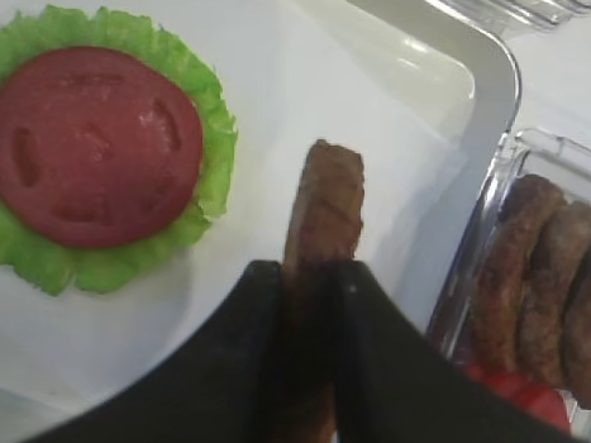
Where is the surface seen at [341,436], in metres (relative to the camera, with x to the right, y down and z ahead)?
(0.008, 0.036, 0.107)

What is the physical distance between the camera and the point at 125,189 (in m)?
0.255

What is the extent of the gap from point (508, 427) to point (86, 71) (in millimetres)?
231

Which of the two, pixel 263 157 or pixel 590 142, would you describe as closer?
pixel 263 157

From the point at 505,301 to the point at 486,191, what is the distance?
57 millimetres

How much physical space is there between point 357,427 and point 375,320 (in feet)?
0.055

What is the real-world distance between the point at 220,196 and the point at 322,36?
9.9 cm

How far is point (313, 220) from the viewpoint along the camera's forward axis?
124 millimetres

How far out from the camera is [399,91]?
31.0cm

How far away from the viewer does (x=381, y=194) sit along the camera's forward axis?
308 millimetres

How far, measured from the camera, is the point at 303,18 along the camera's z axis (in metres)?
0.299

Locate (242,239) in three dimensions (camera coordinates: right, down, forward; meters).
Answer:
(-0.025, 0.009, 0.294)

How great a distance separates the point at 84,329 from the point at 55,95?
0.103 meters

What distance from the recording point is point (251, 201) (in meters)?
0.295

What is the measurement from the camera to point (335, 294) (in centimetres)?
10.6

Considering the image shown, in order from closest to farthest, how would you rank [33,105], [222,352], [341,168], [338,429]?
[222,352] → [338,429] → [341,168] → [33,105]

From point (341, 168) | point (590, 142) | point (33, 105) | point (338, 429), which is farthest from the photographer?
point (590, 142)

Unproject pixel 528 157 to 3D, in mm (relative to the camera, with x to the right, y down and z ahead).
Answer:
(104, -29, 274)

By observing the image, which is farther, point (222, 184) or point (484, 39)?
point (484, 39)

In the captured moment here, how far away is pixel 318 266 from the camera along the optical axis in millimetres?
120

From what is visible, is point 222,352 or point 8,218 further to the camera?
point 8,218

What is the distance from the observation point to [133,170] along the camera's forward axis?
0.255 metres

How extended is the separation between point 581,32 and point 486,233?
0.152 meters
